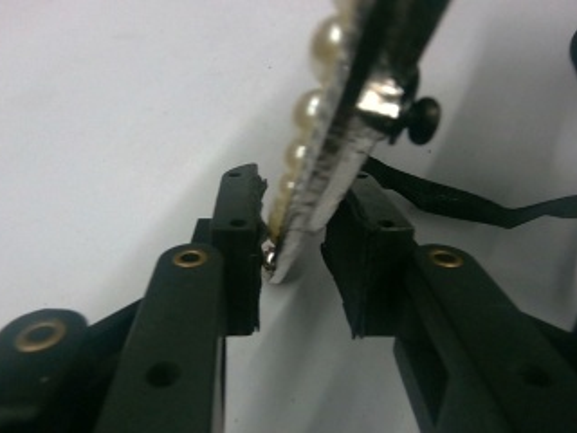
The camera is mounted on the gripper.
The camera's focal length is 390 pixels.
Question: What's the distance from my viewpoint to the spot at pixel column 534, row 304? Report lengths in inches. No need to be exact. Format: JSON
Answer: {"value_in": 5}

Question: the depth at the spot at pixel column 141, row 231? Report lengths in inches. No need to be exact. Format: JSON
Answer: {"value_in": 6}

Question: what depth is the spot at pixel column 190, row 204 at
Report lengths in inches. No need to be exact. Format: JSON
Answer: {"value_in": 6}

